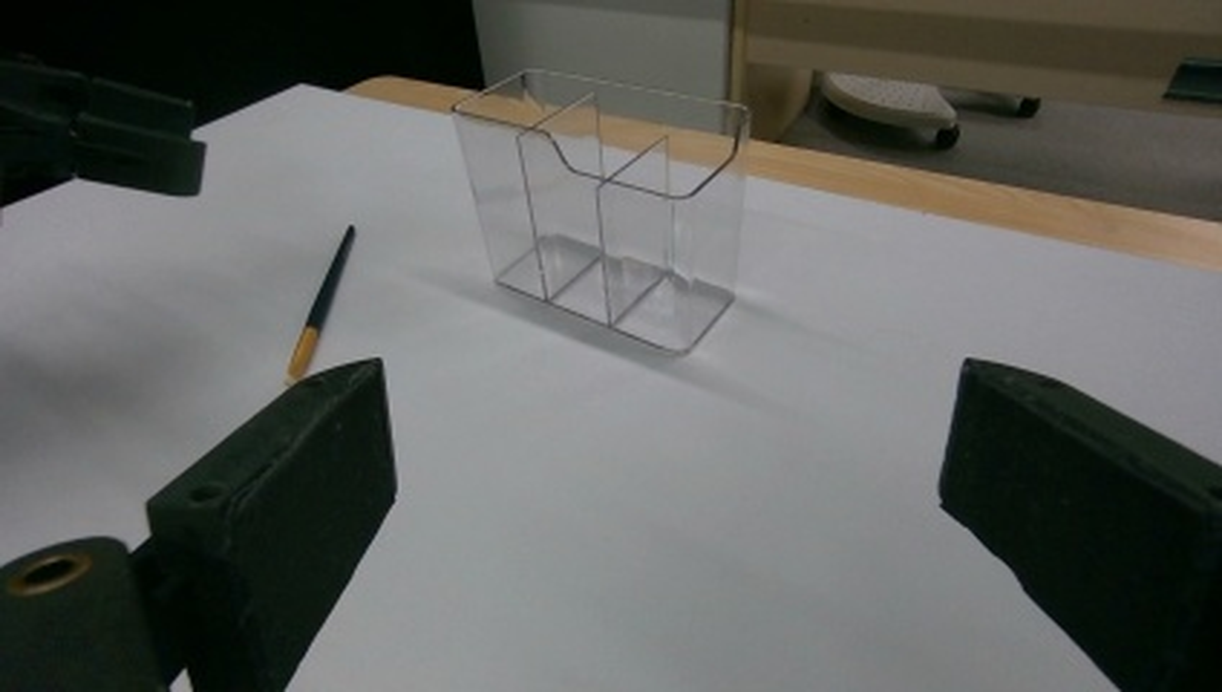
**Question:** Let me know whether the organiser exceeds 20 centimeters in width. Return a boolean.
**Answer:** false

**Question:** Determine the distance from the organiser seen at [649, 211] to the pencil seen at [321, 309]. Give it in centimetres. Tell me briefly.
**Answer:** About 19.8 centimeters, straight-line.

**Question:** Which of the pencil or the organiser is the shorter distance from the camera? Tell me briefly.
**Answer:** The organiser is nearer.

